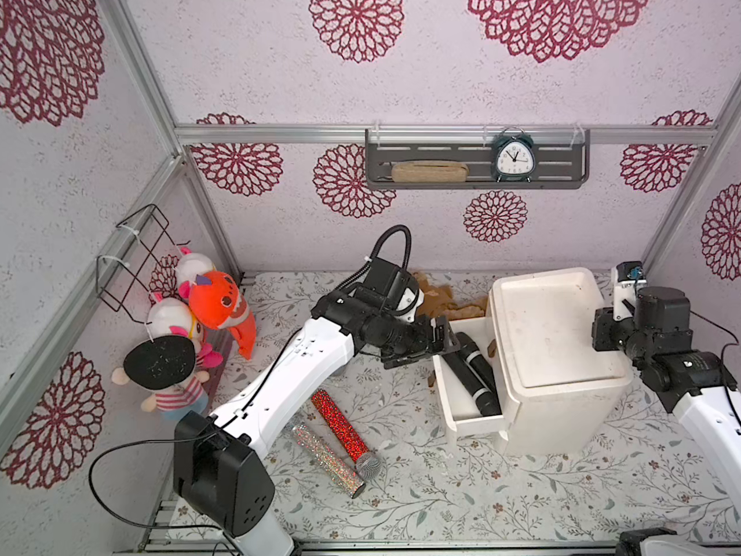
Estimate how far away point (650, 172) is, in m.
1.047
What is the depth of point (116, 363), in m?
0.795
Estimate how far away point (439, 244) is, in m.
1.223
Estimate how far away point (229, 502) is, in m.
0.438
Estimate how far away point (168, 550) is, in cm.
82.0
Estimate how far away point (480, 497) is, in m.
0.847
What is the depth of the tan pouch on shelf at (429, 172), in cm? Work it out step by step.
Endpoints: (390, 172), (468, 172)
Actual span ≈ 16.6 cm
Apparent span = 468 - 390 = 78 px
Focal length ≈ 430 px
Depth = focal length * actual span / apparent span = 430 * 16.6 / 78 = 91.5 cm
